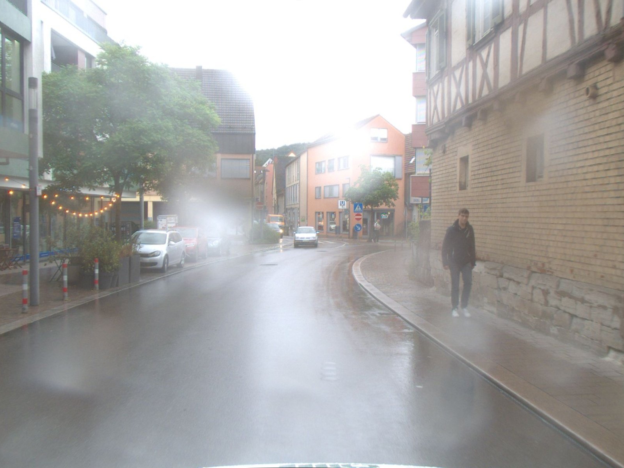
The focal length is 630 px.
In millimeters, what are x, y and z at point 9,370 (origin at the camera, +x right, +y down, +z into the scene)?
(-5652, 2425, 11620)

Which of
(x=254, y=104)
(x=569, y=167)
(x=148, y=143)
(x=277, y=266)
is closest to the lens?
(x=569, y=167)

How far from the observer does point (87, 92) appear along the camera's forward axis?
56.9 feet

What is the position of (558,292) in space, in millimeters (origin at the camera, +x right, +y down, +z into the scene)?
(3381, 770, 8737)

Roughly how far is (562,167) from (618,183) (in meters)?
1.47

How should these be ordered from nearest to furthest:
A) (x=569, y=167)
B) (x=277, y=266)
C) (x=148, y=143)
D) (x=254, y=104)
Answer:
1. (x=569, y=167)
2. (x=148, y=143)
3. (x=277, y=266)
4. (x=254, y=104)

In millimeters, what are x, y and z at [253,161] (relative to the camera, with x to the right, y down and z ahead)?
(-4811, -5699, 51530)

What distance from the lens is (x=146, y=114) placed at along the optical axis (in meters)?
17.7

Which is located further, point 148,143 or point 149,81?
point 149,81

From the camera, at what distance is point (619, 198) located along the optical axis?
7.28 metres

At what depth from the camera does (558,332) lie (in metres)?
8.71

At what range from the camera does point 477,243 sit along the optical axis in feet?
36.4

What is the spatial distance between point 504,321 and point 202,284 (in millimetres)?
9495

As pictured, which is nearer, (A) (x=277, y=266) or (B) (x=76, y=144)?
(B) (x=76, y=144)

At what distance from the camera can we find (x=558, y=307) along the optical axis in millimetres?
8727

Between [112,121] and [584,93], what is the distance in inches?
651

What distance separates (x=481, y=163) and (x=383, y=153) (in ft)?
182

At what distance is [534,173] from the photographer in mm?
9851

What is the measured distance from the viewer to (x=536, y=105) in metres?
9.62

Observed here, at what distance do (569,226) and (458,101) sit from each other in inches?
209

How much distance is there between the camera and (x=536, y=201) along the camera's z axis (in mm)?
9565

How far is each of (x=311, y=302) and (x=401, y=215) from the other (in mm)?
55382

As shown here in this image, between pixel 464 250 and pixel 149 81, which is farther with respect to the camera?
pixel 149 81
